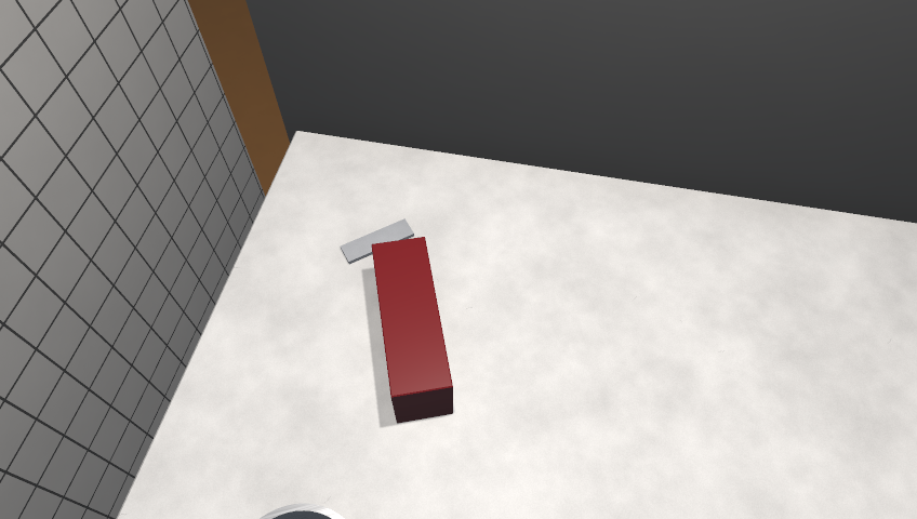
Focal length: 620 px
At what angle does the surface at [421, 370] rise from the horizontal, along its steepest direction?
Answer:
0 deg
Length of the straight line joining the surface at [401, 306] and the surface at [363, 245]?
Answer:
11 cm
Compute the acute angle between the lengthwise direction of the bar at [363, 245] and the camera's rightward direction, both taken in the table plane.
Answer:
29 deg
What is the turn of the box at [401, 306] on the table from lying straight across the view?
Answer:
80 deg
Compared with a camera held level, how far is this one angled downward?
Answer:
57 deg
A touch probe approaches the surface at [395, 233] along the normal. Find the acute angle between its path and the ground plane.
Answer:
90 deg
